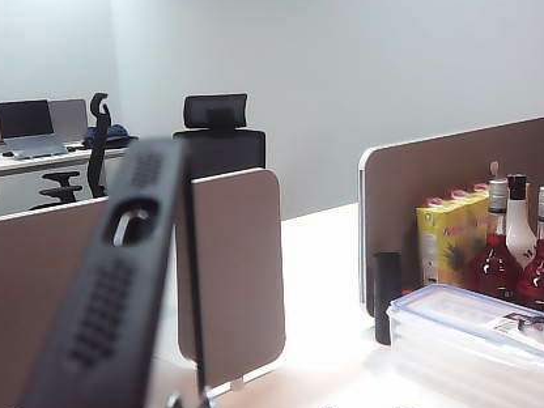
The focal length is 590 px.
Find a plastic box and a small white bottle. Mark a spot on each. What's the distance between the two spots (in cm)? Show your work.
Plastic box: at (458, 340), depth ≈ 85.4 cm
Small white bottle: at (519, 233), depth ≈ 106.6 cm
Offset across the image ≈ 23.6 cm
Depth offset = 106.6 − 85.4 = 21.2 cm
Straight-line distance = √(offset across the image² + depth offset²) = √(23.6² + 21.2²) = 31.7 cm
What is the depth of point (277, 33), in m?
3.326
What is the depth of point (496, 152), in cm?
127.8
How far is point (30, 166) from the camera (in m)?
3.777
